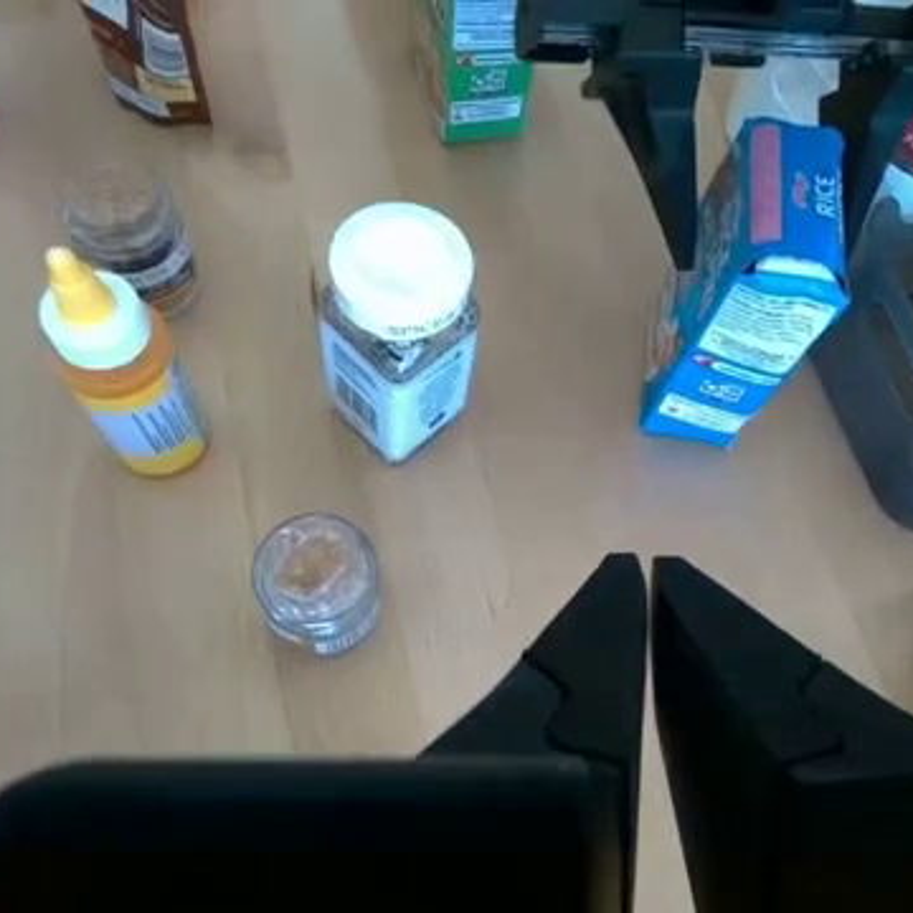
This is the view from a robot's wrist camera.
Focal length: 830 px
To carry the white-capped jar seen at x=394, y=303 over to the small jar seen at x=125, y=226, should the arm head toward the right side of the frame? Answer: No
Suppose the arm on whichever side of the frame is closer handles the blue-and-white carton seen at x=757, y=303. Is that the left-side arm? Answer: No
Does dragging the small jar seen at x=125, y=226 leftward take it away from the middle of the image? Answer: Yes
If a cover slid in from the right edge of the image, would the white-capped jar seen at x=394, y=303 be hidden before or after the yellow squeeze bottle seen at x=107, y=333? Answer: Before
